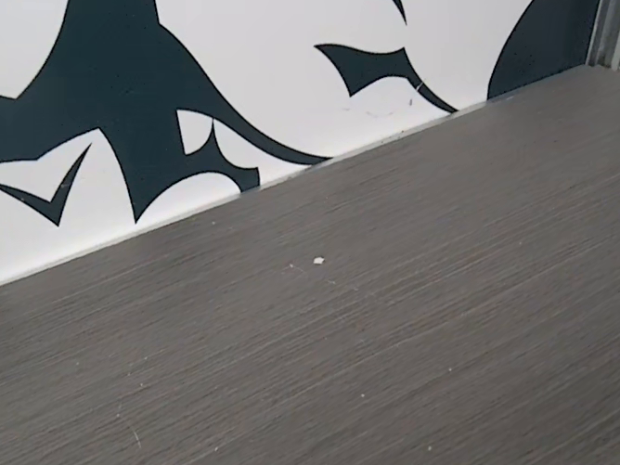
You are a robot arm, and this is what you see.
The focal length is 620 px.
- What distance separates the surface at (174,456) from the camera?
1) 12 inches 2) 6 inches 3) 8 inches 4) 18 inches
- 1) 12 inches
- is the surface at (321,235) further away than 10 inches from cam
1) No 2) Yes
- 2) Yes
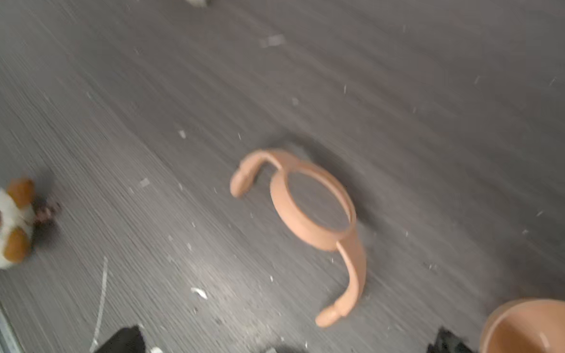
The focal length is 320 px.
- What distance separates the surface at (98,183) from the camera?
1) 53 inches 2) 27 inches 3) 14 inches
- 3) 14 inches
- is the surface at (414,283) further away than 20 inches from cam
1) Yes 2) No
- 2) No
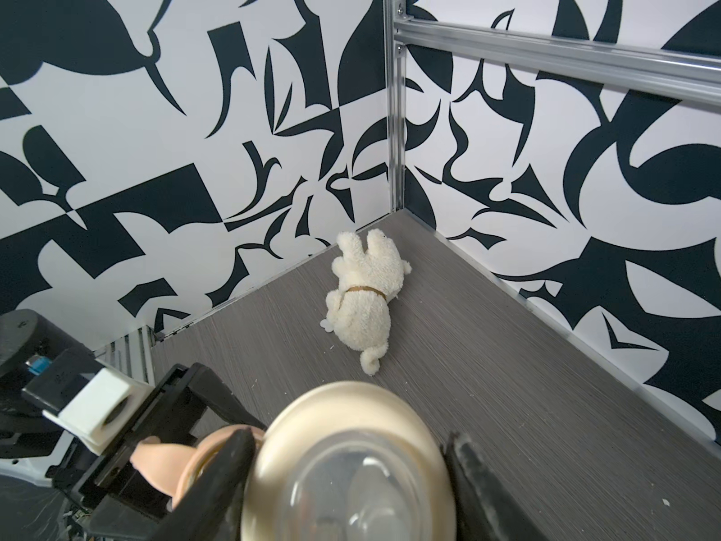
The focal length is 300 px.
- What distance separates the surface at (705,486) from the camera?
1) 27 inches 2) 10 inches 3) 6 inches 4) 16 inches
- 4) 16 inches
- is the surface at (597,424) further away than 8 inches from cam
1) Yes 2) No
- 1) Yes
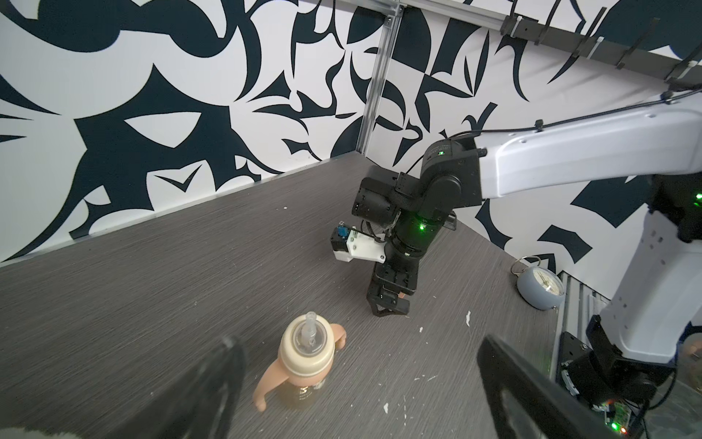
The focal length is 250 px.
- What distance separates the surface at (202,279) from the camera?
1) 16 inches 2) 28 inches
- 1) 16 inches
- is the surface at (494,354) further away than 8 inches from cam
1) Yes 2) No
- 2) No
